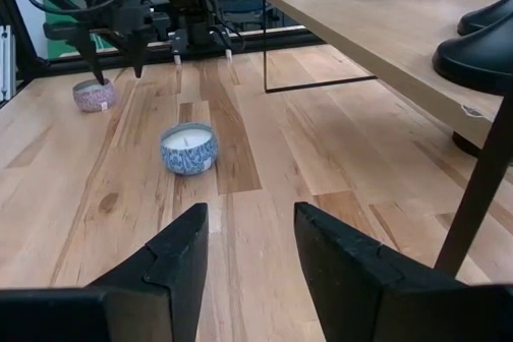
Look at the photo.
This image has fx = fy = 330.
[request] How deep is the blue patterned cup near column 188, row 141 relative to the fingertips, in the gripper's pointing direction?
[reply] Approximately 244mm.
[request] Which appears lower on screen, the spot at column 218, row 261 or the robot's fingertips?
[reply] The spot at column 218, row 261.
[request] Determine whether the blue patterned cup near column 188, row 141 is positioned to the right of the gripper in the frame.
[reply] No.
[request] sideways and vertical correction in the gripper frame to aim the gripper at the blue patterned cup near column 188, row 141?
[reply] Left 51mm; down 53mm.
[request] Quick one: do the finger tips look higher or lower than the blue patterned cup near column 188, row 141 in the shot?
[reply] Lower.
